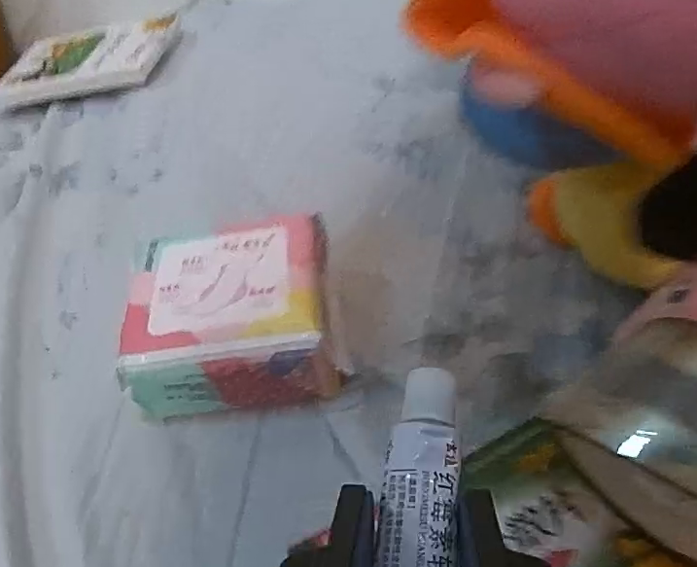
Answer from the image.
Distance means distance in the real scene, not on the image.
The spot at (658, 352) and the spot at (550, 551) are 7.4 cm apart.
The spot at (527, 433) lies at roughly 20.6 cm from the camera.
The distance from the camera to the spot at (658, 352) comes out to 16.0 cm.
